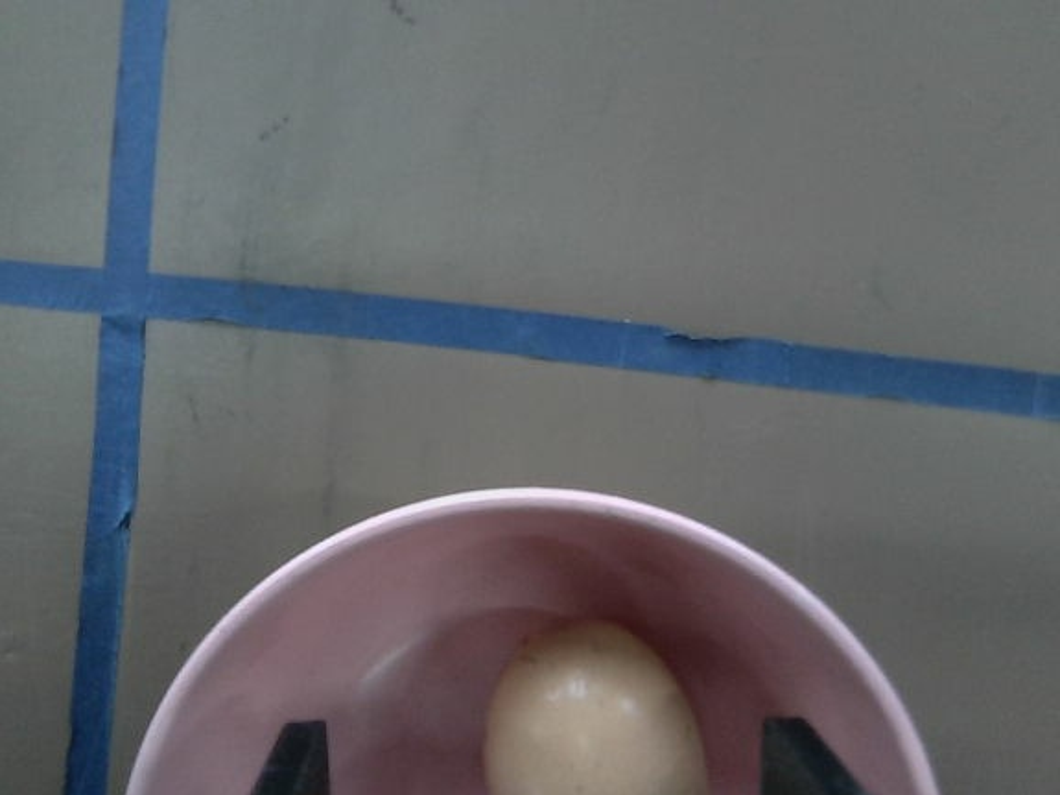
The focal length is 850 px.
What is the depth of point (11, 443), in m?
0.193
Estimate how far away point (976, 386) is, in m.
0.185
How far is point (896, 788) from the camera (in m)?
0.138
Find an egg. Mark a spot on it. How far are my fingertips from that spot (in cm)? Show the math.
Where the fingertips would meet: pixel (540, 752), depth ≈ 16.0 cm
Egg: pixel (590, 751), depth ≈ 15.5 cm
Forward = object depth − fingertip depth = 15.5 − 16.0 = -0.5 cm
Right of the fingertips ≈ 0.9 cm
Down from the fingertips ≈ -0.2 cm
Straight-line distance = √(forward² + right² + down²) = √((-0.5)² + 0.9² + (-0.2)²) = 1.0 cm
